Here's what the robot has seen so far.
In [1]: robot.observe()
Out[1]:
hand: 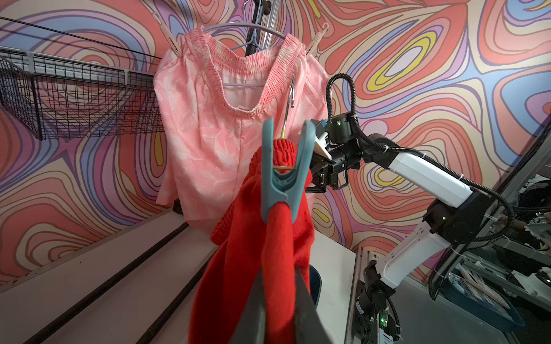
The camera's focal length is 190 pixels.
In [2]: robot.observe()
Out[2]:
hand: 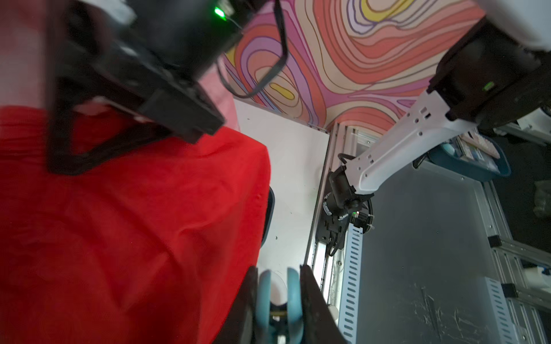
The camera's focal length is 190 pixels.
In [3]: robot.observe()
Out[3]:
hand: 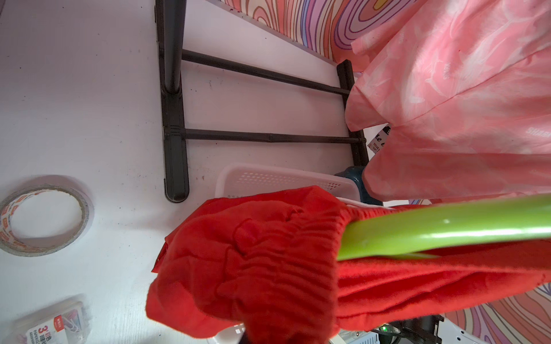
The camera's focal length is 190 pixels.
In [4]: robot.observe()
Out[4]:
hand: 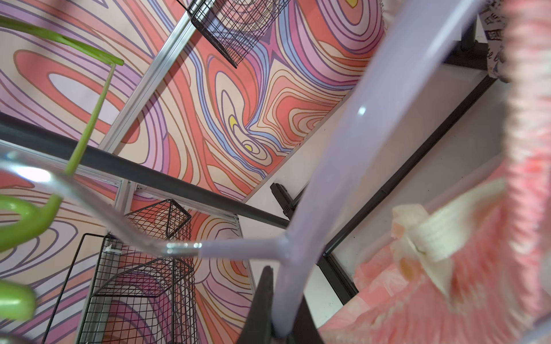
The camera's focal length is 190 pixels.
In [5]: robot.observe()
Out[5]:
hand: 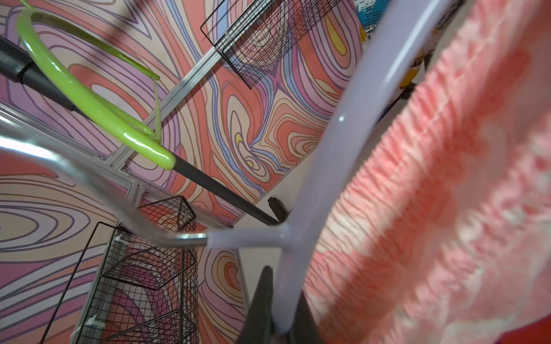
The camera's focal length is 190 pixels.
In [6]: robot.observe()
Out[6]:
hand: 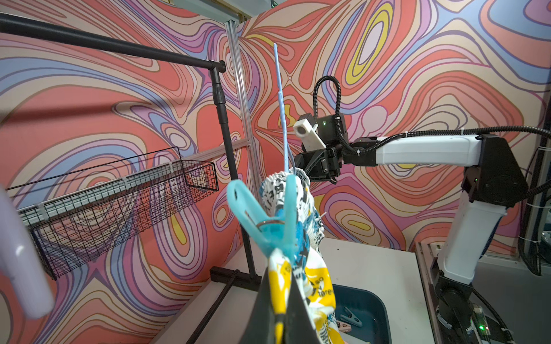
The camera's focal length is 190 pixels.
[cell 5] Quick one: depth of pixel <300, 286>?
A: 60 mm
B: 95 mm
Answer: A
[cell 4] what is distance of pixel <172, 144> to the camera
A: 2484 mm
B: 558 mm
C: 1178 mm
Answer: B
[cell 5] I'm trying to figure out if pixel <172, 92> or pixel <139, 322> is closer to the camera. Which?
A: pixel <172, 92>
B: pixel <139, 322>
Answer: B
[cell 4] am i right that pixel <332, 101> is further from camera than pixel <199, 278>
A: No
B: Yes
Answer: B
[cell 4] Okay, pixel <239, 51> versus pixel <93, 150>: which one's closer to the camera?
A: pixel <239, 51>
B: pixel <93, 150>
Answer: B
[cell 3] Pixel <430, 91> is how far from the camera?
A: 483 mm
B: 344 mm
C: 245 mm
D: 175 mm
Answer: B
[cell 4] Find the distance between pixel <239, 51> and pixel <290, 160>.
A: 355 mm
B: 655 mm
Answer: A
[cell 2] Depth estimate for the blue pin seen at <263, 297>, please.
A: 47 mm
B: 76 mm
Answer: B
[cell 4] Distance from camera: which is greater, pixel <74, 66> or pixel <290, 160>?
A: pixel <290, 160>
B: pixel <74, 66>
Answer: A
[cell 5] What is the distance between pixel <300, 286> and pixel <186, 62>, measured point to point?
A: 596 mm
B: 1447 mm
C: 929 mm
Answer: A
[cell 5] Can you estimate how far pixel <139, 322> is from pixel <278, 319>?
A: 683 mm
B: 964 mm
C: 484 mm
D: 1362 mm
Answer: C
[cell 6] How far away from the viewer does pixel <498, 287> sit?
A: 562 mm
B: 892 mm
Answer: A
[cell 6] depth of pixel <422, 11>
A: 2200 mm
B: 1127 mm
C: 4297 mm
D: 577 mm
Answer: D
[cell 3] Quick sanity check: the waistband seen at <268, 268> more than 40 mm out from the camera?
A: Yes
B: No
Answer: A
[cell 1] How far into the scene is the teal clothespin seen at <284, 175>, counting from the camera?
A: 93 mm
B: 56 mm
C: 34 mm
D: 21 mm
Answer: A
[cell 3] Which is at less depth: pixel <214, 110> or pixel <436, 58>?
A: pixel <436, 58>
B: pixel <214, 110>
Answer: A
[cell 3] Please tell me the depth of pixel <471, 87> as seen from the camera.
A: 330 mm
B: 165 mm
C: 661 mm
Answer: A
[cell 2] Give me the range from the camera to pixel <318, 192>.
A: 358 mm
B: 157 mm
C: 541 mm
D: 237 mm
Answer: C
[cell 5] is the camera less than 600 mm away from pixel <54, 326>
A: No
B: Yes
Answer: B
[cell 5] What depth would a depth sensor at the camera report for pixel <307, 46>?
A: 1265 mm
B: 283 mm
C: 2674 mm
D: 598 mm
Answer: D
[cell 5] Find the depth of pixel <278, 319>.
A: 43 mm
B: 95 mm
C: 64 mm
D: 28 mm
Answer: C
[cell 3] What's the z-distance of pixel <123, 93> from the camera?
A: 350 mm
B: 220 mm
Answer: A
